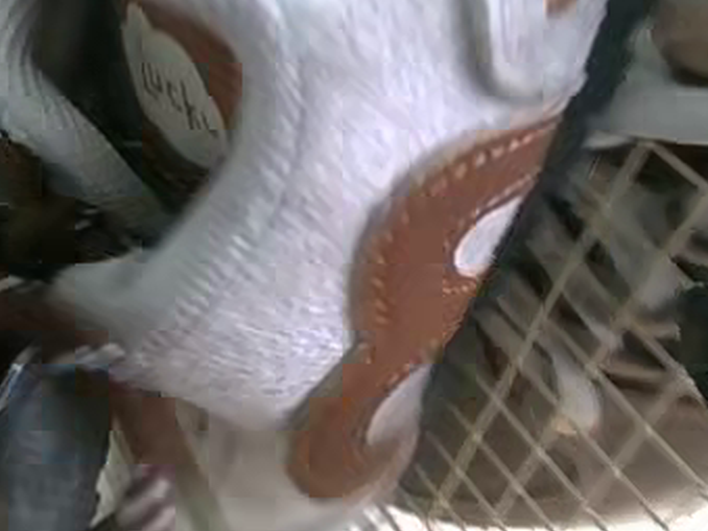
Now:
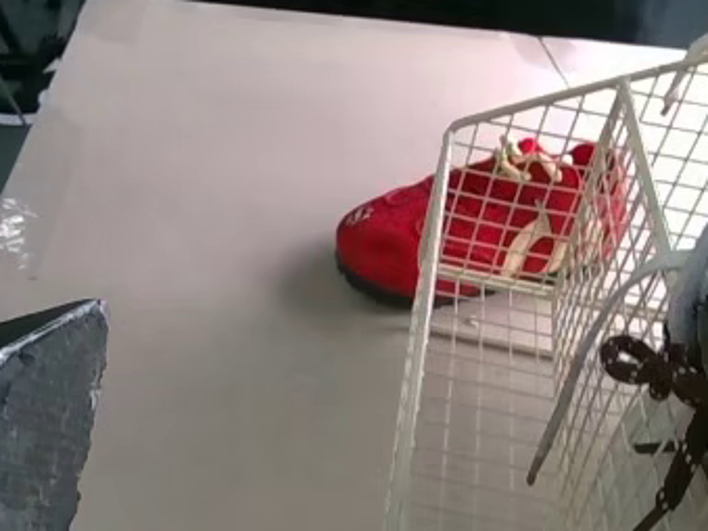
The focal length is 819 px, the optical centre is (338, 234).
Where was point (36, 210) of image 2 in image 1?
out of view
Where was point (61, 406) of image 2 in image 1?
on the gripper
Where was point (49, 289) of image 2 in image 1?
out of view
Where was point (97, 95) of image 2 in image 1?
out of view
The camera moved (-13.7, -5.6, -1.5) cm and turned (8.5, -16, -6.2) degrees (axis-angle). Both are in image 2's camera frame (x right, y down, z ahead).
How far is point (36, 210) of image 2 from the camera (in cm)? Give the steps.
In image 1: out of view, so can't triangulate
Depth ≈ 43.4 cm
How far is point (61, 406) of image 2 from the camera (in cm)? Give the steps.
In image 1: it moves with the camera, so can't triangulate
Depth ≈ 8.6 cm
